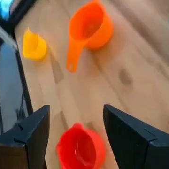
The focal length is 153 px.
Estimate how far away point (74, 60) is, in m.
0.305
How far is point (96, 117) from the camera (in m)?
0.297
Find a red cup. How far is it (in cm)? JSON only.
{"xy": [81, 148], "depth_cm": 29.3}
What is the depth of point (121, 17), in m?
0.311
